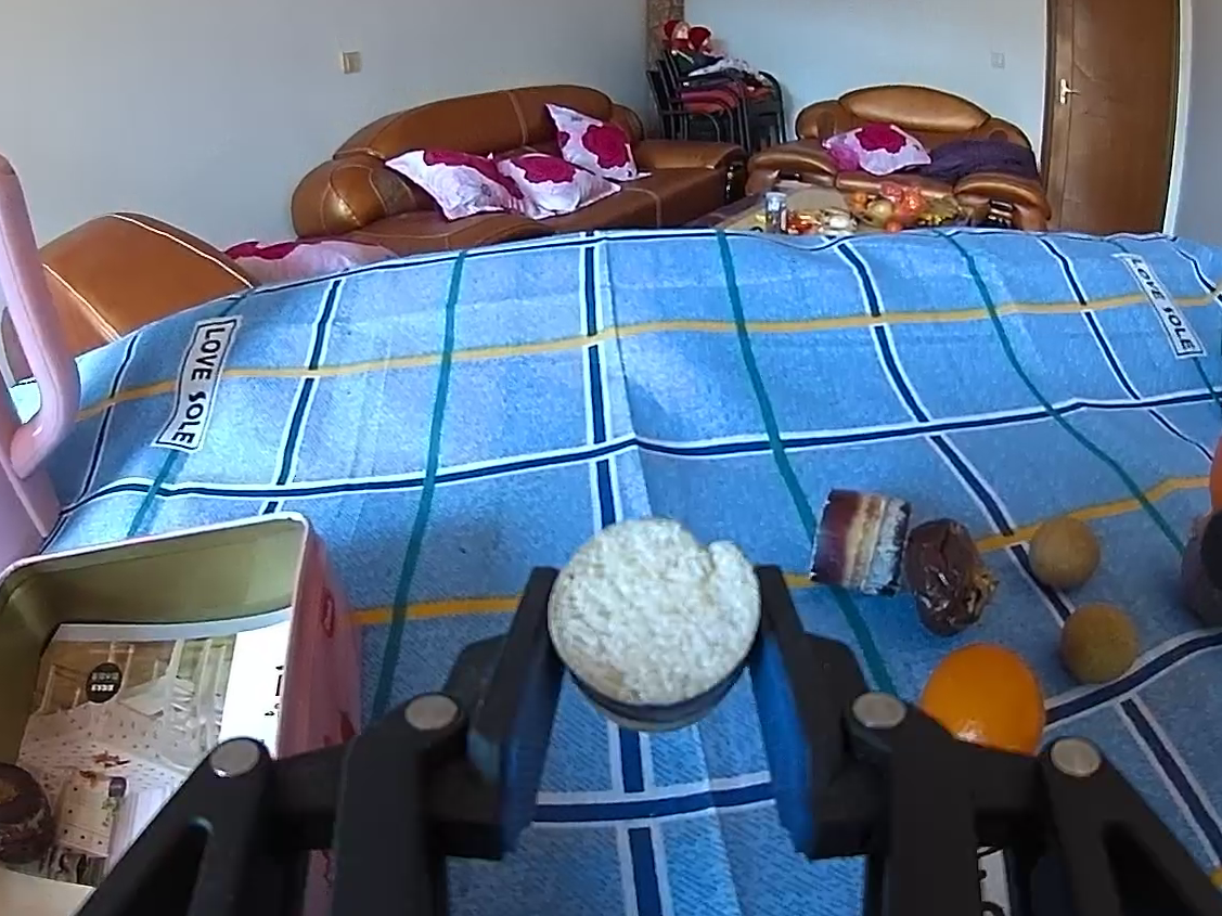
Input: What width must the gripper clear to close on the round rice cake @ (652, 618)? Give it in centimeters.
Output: About 3 centimeters.
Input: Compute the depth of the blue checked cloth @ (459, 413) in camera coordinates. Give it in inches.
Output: About 12 inches.
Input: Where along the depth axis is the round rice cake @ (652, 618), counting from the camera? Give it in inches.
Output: About 4 inches.
